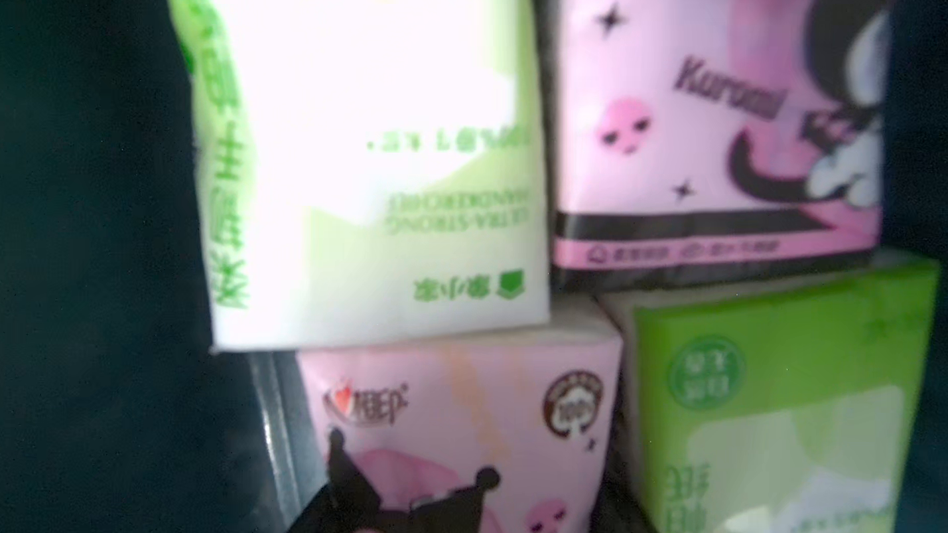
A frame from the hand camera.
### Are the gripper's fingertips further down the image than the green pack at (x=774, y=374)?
yes

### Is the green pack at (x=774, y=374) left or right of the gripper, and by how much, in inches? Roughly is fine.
right by 2

